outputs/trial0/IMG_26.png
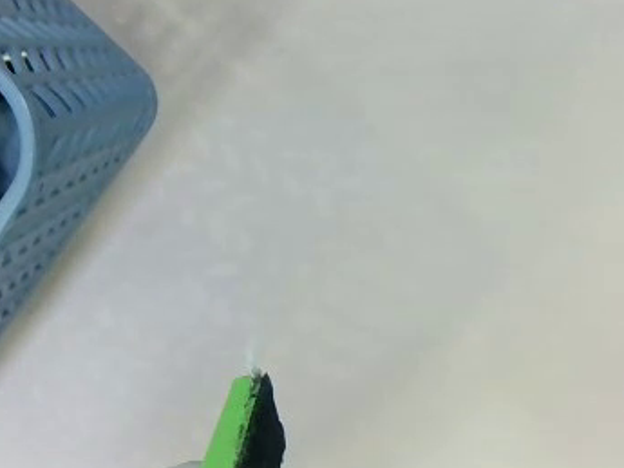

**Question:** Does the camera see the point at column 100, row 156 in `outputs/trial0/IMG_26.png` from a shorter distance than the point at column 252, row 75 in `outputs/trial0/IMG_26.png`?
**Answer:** Yes.

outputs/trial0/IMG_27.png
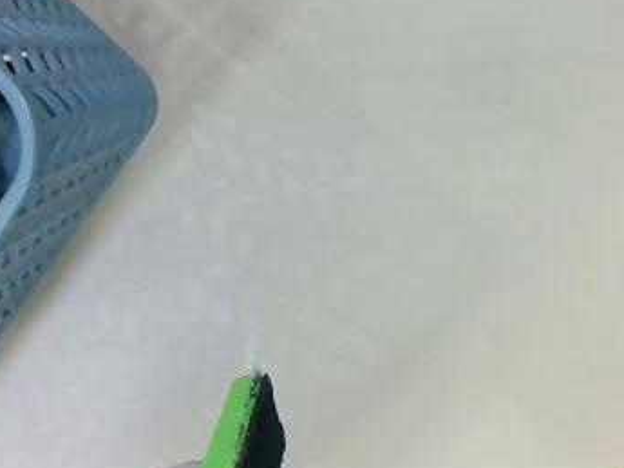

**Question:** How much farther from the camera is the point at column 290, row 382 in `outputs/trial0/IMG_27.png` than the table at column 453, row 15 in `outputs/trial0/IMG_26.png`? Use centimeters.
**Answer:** 5.7

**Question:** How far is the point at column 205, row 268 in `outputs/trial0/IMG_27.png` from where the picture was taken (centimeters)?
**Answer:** 30.2

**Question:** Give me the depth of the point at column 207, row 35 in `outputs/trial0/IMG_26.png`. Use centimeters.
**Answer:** 27.2

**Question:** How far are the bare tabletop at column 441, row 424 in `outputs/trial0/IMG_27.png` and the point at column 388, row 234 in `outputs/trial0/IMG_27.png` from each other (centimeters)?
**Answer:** 10.2

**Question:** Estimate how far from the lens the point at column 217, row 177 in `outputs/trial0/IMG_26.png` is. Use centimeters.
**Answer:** 28.9

